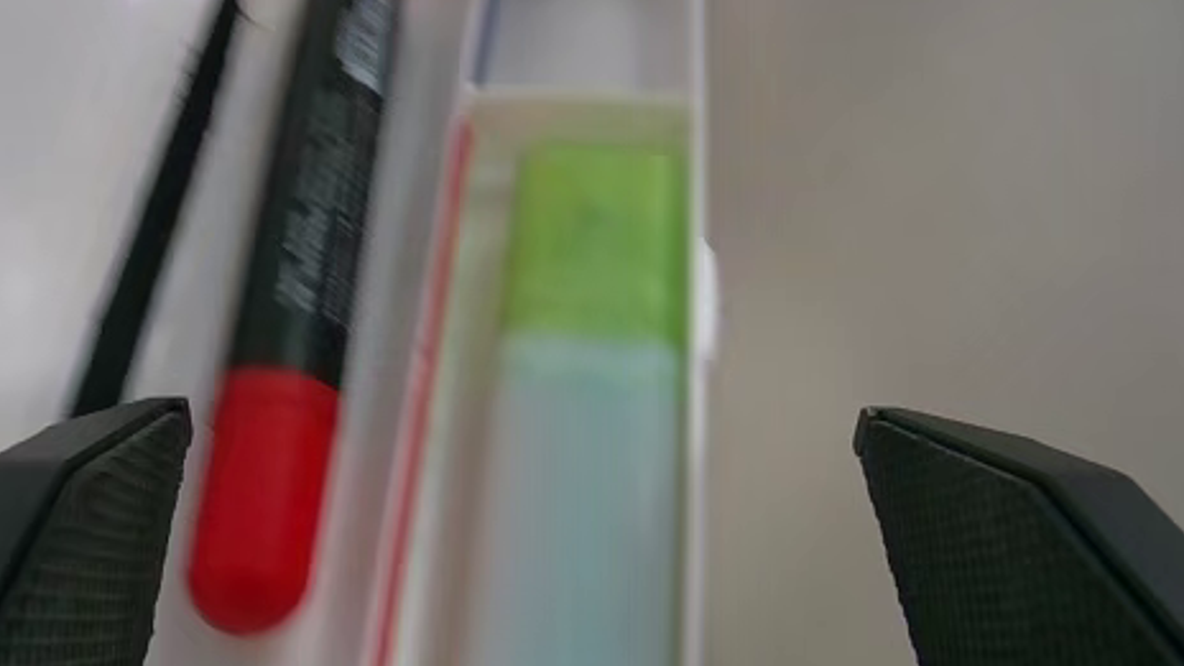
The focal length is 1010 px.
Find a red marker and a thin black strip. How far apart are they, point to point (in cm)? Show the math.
Red marker: at (281, 391), depth ≈ 13.9 cm
Thin black strip: at (116, 340), depth ≈ 14.6 cm
Gap in the image plane ≈ 2.6 cm
Depth gap = 14.6 − 13.9 = 0.7 cm
Total distance = √(gap in the image plane² + depth gap²) = √(2.6² + 0.7²) = 2.7 cm
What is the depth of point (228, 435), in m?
0.14
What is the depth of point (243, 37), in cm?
18.3
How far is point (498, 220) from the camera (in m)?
0.16
